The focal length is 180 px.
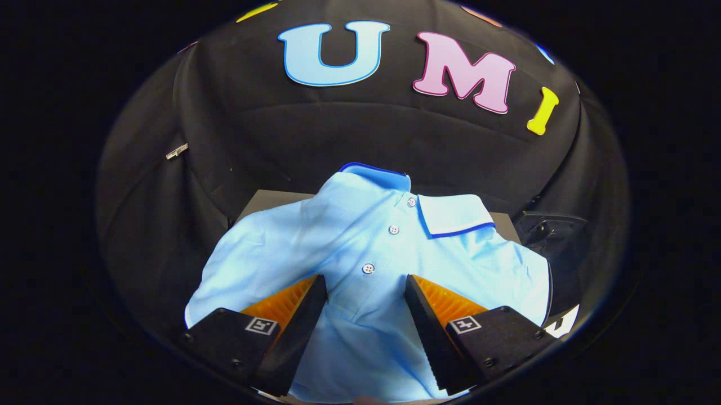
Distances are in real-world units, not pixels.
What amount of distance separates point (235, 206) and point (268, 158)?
415 mm

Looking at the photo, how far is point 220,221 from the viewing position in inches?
29.15

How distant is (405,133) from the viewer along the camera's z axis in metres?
0.604

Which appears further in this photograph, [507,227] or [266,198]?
[266,198]

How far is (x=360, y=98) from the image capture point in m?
0.498

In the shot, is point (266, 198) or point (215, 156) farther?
point (215, 156)

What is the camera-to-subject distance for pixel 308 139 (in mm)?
613

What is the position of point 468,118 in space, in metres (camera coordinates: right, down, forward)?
(0.395, -0.384, 0.530)

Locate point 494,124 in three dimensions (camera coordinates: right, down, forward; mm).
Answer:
(534, -388, 532)

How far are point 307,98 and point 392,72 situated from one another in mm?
301

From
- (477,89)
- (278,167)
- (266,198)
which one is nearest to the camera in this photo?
(266,198)

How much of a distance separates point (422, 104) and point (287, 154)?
1.820 ft

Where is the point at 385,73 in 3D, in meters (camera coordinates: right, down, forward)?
(0.063, -0.484, 0.423)

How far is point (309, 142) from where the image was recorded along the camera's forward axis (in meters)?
0.620

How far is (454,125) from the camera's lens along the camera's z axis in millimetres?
564

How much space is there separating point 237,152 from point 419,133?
76.4 cm

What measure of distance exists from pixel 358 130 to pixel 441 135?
31.7 centimetres

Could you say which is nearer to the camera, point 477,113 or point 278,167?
point 477,113

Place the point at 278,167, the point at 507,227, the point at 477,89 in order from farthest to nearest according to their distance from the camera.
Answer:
the point at 278,167 → the point at 477,89 → the point at 507,227

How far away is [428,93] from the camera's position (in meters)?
0.471

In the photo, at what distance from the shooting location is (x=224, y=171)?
667 mm

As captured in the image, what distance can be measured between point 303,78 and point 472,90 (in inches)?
23.28

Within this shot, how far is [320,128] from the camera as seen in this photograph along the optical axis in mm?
580
